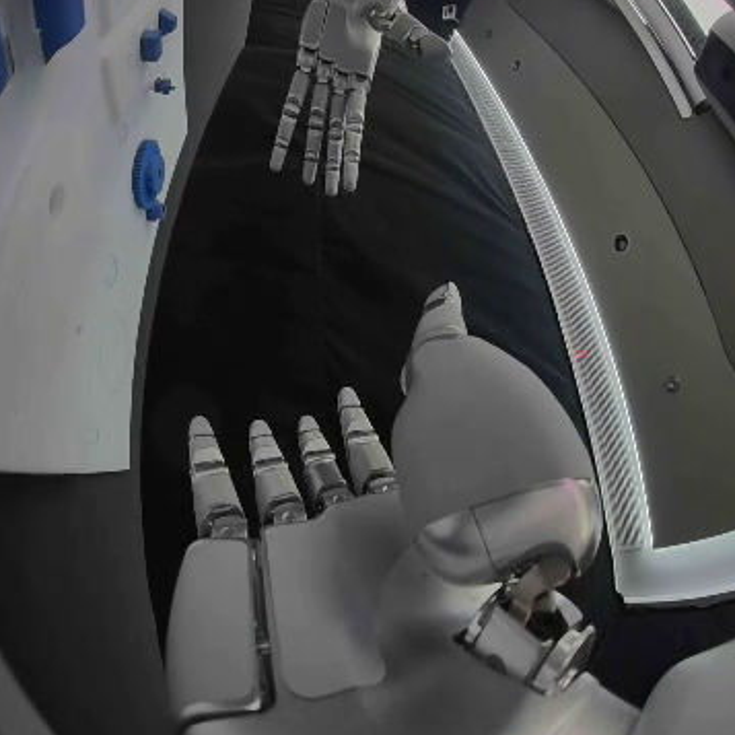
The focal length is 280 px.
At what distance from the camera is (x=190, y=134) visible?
14.67 inches

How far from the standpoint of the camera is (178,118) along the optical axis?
0.269m

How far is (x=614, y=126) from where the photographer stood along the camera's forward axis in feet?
2.914

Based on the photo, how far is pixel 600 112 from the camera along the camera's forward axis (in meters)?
0.939

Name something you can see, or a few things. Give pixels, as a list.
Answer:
- gear (147, 176)

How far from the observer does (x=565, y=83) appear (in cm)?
107.5

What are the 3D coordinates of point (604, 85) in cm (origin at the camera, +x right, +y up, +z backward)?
(139.5, 133.9, -89.4)

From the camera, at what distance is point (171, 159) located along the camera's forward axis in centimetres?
29.4

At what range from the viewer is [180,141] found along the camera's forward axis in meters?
0.301

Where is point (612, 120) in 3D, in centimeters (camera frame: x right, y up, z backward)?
(136.5, 109.8, -89.6)

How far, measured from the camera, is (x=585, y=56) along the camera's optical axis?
0.946 meters
